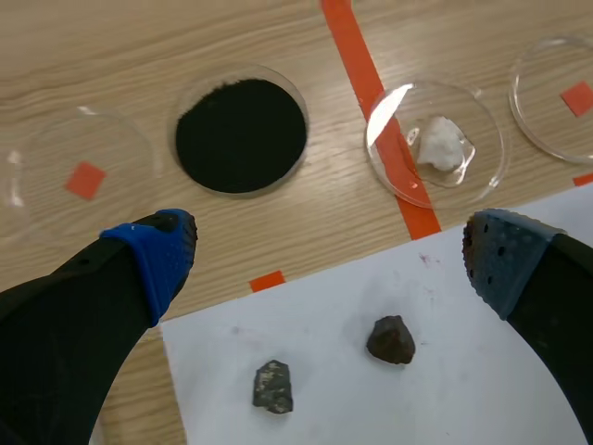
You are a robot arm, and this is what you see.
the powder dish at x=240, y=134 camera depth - 23.4 centimetres.
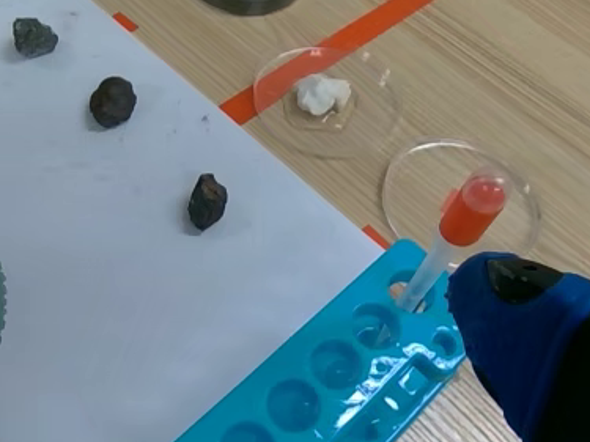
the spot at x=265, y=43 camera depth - 41.1 centimetres.
